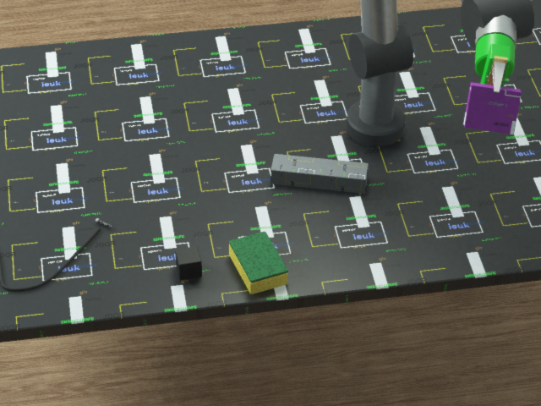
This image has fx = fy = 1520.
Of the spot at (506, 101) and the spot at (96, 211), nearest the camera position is the spot at (506, 101).
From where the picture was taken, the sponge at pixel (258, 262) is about 2.67 m away.
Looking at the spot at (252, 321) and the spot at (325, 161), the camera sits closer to the spot at (325, 161).
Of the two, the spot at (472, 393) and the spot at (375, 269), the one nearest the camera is the spot at (375, 269).
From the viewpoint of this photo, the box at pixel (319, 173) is 2.85 m away.
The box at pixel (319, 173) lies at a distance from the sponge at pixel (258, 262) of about 0.26 m.
